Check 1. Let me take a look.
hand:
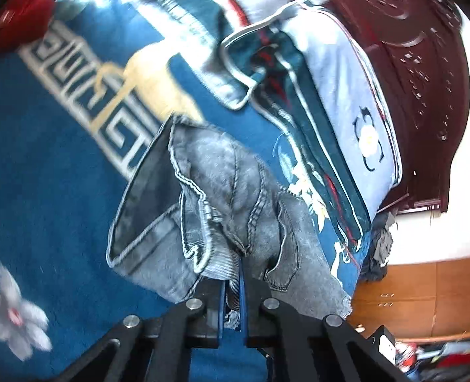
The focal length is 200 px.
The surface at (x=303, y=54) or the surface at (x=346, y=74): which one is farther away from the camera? The surface at (x=346, y=74).
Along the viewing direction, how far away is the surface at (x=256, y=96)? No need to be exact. About 31cm.
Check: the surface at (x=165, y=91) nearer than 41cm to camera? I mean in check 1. Yes.
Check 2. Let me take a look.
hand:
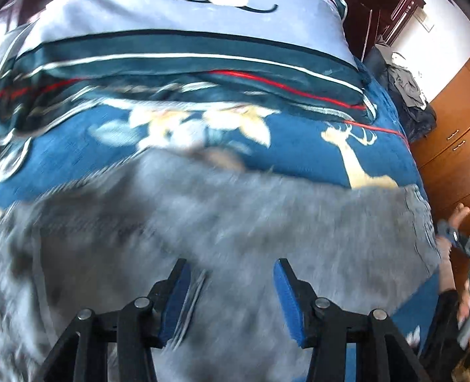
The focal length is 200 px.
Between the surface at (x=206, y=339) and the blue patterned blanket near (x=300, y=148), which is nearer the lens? The surface at (x=206, y=339).
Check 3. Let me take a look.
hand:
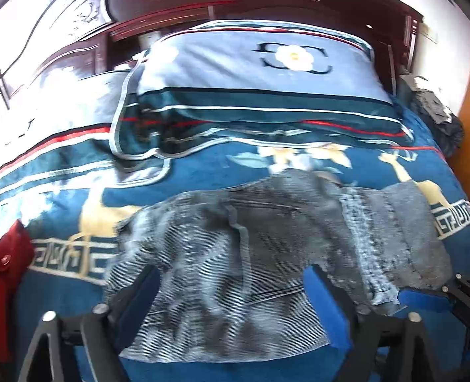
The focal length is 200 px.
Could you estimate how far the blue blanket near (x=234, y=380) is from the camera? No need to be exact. About 12cm.
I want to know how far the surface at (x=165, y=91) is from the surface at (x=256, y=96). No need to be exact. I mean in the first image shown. About 16cm.
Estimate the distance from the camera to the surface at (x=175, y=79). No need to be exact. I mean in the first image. About 21cm.
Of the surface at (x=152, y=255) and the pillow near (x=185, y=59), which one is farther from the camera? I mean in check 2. The pillow near (x=185, y=59).
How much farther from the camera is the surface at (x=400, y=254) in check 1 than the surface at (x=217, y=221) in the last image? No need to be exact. 100cm.
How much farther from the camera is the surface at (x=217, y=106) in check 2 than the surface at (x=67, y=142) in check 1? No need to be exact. 12cm.
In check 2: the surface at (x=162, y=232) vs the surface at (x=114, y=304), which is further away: The surface at (x=162, y=232).
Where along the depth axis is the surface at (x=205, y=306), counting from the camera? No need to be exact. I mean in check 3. About 15cm.
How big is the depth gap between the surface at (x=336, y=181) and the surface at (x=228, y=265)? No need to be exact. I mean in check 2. About 8cm.
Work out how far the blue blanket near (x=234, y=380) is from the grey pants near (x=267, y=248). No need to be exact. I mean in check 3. About 14cm.
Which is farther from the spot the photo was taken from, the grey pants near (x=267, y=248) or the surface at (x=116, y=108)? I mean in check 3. The surface at (x=116, y=108).
